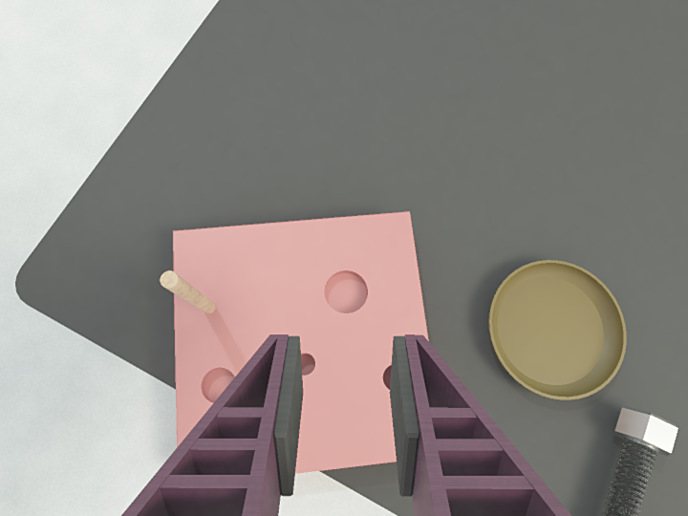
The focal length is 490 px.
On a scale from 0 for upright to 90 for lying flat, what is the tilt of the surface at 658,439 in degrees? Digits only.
90
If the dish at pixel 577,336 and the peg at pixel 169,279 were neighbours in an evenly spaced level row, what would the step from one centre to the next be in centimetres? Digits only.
13.9
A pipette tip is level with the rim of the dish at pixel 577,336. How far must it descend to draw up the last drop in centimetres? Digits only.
0.7
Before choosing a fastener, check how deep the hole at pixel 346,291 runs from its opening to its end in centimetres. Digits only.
0.5
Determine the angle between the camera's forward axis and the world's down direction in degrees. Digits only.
15
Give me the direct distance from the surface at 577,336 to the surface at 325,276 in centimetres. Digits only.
11.0
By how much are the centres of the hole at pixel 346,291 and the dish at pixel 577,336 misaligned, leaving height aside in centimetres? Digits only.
8.8
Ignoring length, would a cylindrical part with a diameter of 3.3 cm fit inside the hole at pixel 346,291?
no
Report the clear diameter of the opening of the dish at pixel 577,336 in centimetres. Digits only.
5.5
